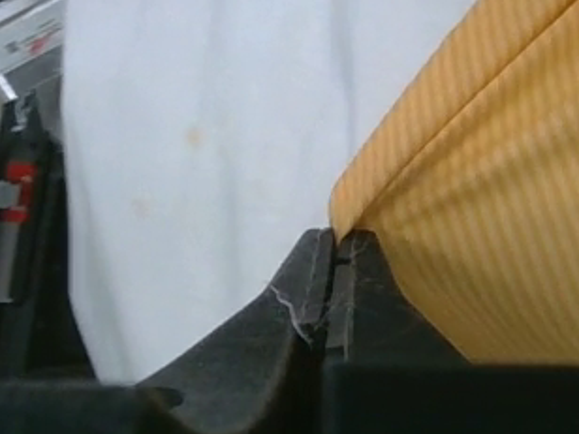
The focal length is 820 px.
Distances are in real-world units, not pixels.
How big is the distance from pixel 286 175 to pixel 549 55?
0.069 m

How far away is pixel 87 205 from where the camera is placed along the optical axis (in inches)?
9.26

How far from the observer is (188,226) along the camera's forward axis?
209 mm

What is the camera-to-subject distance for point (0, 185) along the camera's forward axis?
27.0 centimetres

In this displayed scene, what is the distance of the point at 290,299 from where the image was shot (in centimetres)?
10.7

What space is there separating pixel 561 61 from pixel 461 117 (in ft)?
0.066

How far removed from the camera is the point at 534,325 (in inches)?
5.68

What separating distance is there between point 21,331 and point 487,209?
7.79 inches

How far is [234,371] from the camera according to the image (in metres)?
0.084

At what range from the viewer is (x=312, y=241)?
0.444 ft

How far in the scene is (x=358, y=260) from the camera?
0.408ft

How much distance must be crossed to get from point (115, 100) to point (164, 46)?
2.1cm

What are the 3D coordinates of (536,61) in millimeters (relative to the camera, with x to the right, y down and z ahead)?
(44, -28, 139)

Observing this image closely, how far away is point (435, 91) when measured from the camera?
0.146m

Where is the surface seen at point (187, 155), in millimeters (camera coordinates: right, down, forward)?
(-25, -16, 207)

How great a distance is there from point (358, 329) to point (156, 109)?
5.15 inches

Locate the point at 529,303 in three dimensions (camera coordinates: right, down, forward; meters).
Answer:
(0.043, 0.015, 0.144)

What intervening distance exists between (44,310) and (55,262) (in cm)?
1.8
